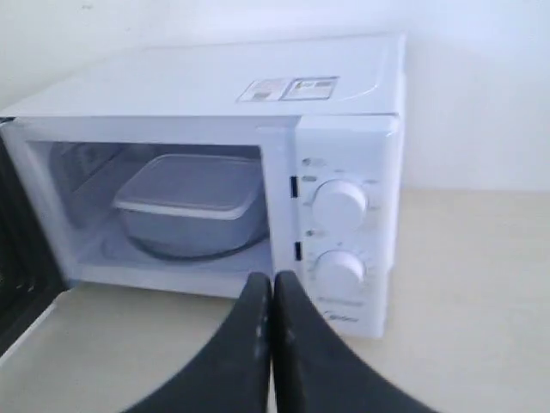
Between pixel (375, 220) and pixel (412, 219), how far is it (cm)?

31.1

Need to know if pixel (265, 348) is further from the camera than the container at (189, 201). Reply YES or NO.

NO

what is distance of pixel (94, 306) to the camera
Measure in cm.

56.3

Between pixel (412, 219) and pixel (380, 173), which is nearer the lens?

pixel (380, 173)

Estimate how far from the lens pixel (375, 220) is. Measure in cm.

36.8

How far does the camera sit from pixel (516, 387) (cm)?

40.5

